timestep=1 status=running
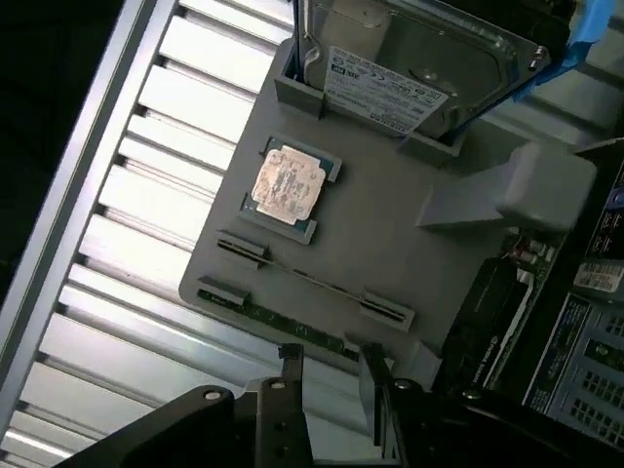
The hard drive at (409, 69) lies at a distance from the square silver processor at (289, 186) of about 5 inches.
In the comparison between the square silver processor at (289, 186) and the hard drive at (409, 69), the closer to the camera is the hard drive.
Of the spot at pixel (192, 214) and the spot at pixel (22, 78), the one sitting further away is the spot at pixel (22, 78).
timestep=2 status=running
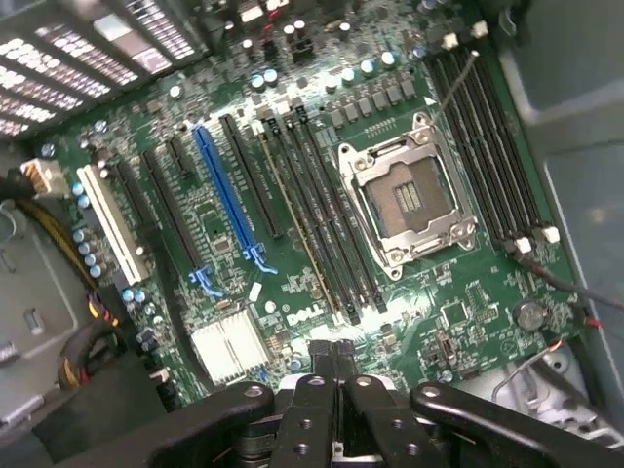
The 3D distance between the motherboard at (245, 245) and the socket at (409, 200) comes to 5 inches.
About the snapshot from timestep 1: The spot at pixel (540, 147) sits 6 inches from the camera.
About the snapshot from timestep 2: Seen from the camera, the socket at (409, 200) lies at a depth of 11 inches.
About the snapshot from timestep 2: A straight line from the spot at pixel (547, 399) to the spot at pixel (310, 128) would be 11 inches long.
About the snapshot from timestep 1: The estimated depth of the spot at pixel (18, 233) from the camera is 44 inches.
